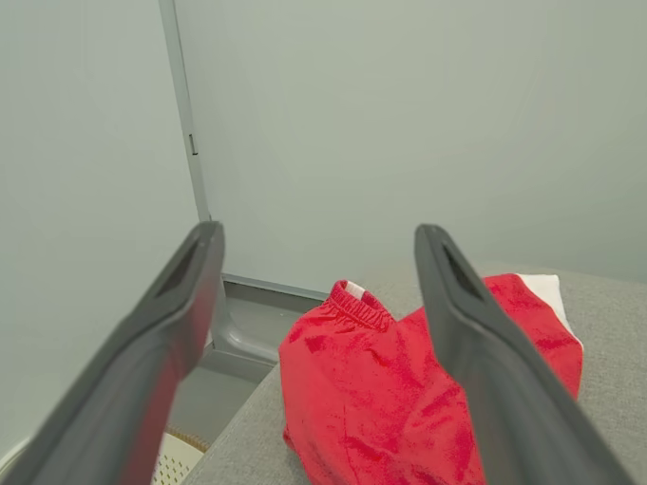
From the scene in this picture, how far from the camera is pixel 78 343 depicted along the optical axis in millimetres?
614

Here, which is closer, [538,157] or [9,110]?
[9,110]

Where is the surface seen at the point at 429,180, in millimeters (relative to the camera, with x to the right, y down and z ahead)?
(186, -109, 812)

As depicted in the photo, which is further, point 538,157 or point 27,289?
point 538,157

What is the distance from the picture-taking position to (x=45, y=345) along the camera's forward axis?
0.570m

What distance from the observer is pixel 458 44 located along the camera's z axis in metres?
0.697

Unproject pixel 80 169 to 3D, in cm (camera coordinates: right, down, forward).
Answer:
(-31.1, -9.4, 57.2)

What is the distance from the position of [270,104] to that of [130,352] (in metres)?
0.852

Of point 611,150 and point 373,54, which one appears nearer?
point 611,150

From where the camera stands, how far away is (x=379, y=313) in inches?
15.32

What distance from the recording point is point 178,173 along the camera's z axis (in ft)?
2.362

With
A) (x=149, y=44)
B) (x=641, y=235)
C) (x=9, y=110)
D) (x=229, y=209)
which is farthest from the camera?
(x=229, y=209)

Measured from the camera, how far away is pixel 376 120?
0.802 metres

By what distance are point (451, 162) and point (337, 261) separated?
0.316m

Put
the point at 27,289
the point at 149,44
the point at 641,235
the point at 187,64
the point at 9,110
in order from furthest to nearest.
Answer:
the point at 187,64, the point at 641,235, the point at 149,44, the point at 27,289, the point at 9,110

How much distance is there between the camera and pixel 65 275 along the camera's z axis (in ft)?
1.898

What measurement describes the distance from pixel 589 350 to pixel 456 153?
1.533 ft

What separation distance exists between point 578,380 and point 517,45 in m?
0.543

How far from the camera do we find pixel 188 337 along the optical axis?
8.3cm

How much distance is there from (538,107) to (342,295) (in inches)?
19.42

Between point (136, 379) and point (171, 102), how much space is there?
69.2cm

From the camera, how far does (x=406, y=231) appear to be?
87.4cm

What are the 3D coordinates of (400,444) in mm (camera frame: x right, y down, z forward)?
(42, 110, 259)
